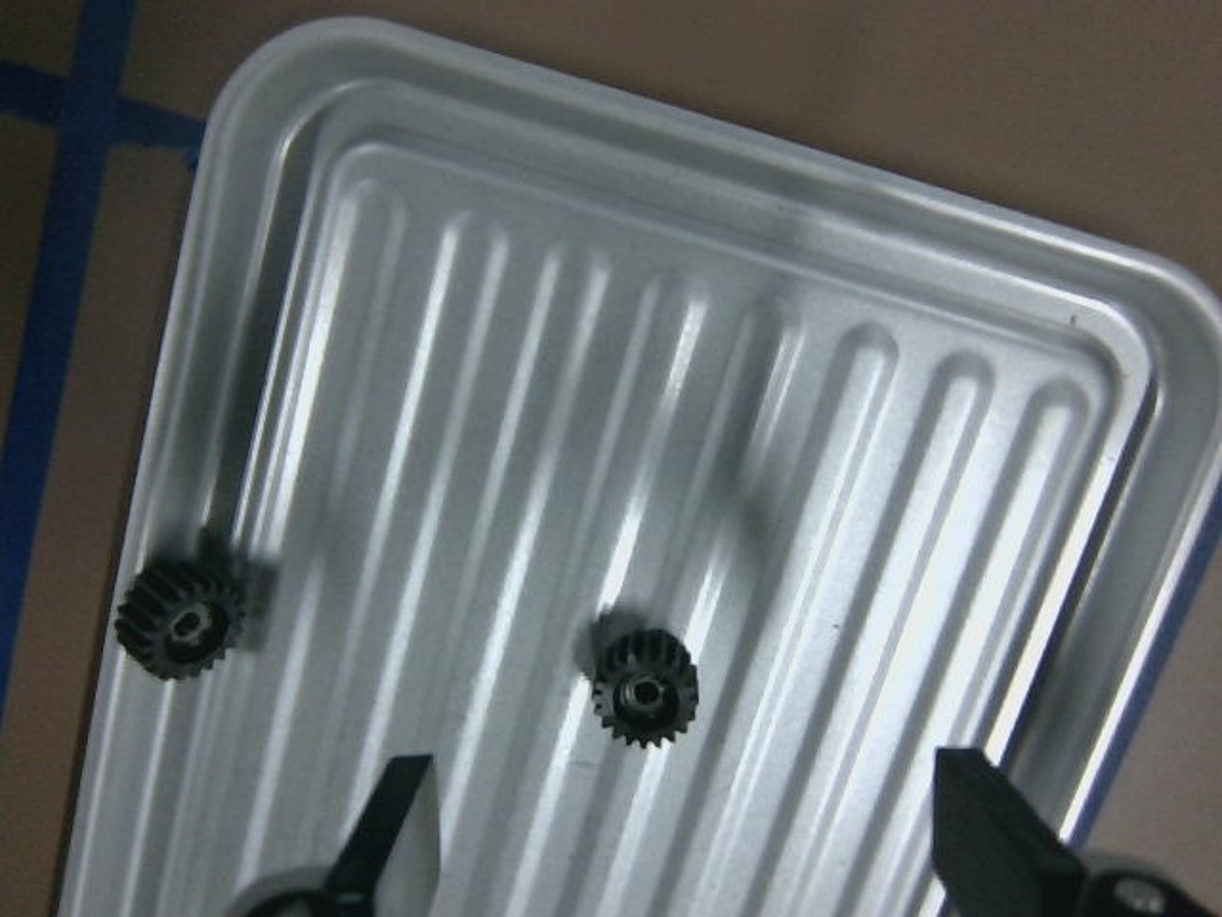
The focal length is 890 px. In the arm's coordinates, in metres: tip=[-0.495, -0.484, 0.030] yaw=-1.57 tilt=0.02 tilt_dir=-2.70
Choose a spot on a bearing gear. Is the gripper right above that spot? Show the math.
Bearing gear: at (646, 696)
Spot straight below the gripper: (672, 732)
Offset right in the picture: about -0.005 m
Offset up in the picture: about 0.006 m
Picture right, in the arm's axes = (cos(yaw), sin(yaw)) = (cos(-1.57), sin(-1.57)) = (0.001, -1.000)
Picture up, in the arm's axes = (-sin(yaw), cos(yaw)) = (1.000, 0.001)
Move = offset right * picture right + offset up * picture up = -0.005 * (0.001, -1.000) + 0.006 * (1.000, 0.001) = (0.006, 0.005) m
New position = tip + move = (-0.495, -0.484) + (0.006, 0.005) = (-0.489, -0.479) m
Length of the move = sqrt(0.006^2 + 0.005^2) = 0.008 m
Lined up (within 0.02 m)? 0.008 < 0.02, so yes
